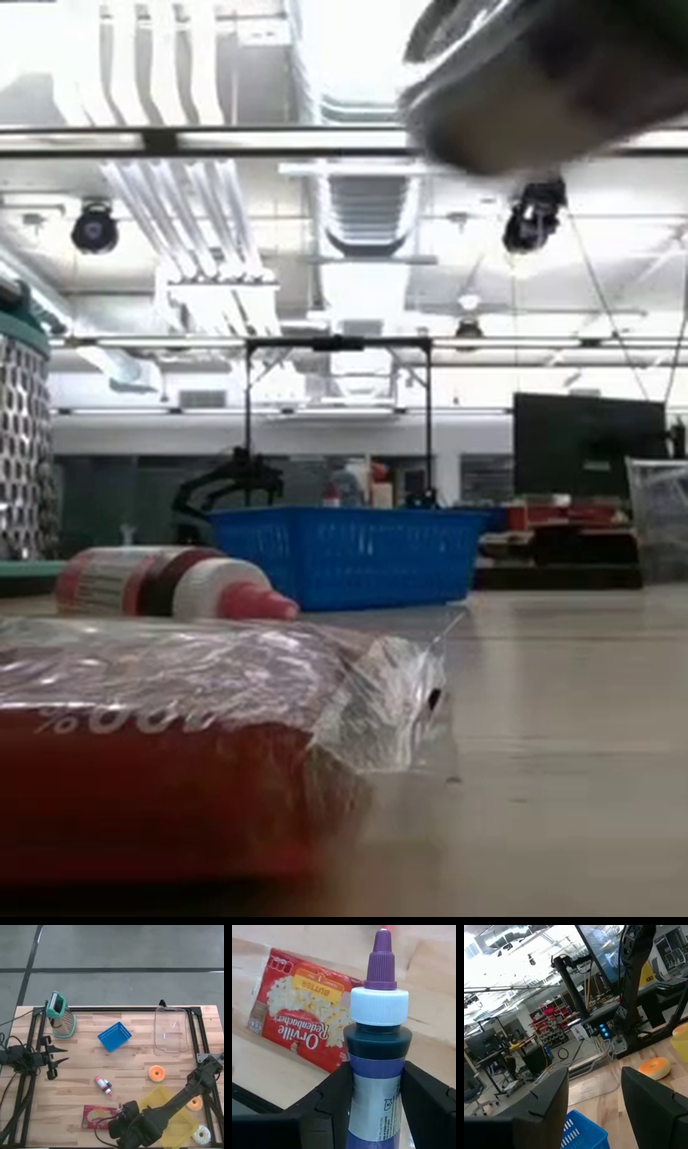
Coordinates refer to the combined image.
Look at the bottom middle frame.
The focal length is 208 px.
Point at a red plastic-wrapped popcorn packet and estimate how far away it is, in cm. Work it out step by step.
Position in the image: (305, 1000)
Endpoints: (290, 1049), (323, 967)
Size in the image = √((323 − 290)² + (1049 − 967)²) = 88 px
True size ≈ 9.7 cm
Depth = focal length × true size ÷ size in the image = 208 × 9.7 ÷ 88 = 22.9 cm
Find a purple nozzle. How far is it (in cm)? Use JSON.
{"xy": [381, 969], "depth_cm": 8.8}
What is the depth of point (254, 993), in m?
0.27
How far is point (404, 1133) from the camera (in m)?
0.21
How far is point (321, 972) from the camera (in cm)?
22.2
